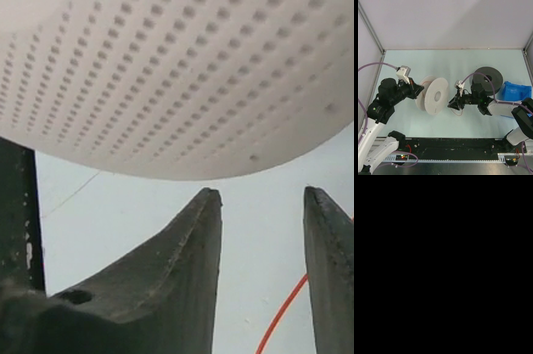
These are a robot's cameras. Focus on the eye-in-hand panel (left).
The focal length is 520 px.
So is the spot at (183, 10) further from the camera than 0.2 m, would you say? no
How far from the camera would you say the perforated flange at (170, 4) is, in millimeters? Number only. 89
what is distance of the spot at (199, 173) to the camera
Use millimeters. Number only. 139
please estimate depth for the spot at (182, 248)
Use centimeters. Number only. 9.9
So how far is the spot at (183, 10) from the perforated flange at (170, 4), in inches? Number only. 0.1
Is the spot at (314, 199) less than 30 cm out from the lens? yes
